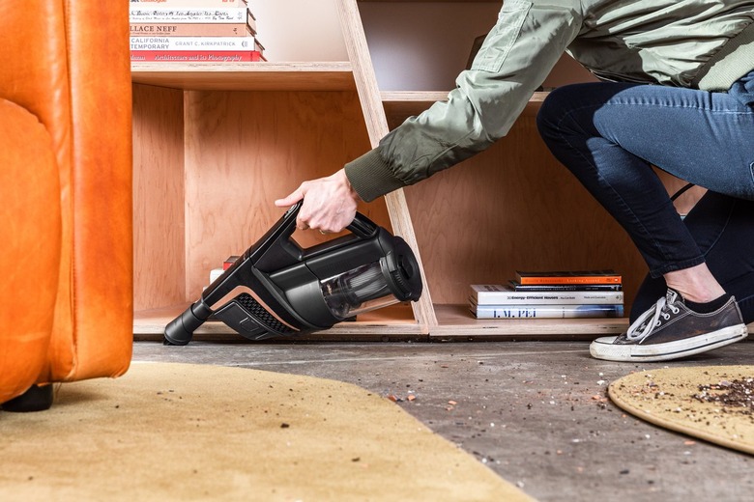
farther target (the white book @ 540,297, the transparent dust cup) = white book
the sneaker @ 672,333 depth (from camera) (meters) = 1.94
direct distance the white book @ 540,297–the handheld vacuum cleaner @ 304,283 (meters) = 0.51
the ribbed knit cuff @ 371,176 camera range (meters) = 1.86
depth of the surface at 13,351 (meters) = 1.42
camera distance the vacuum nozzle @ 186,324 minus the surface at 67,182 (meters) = 0.61
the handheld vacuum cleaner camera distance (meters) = 1.97
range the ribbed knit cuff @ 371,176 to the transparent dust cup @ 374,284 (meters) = 0.20
